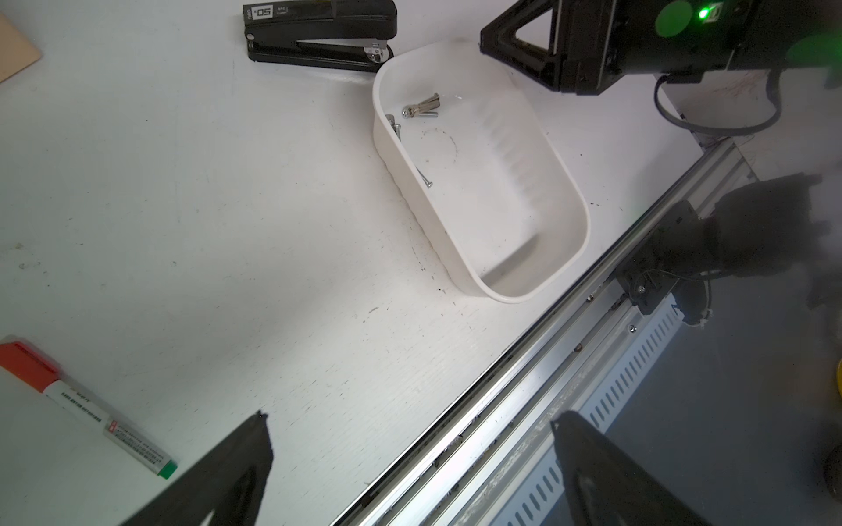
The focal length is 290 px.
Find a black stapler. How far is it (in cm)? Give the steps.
Pixel: (352, 26)
Endpoints: (245, 35), (394, 35)
Span in the image = 394 - 245 = 149 px
Physical span ~ 14.5 cm
Distance from the camera = focal length * physical span / span in the image = 290 * 14.5 / 149 = 28.2 cm
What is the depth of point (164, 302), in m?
0.240
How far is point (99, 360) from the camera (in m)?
0.222
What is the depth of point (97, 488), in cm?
20.8
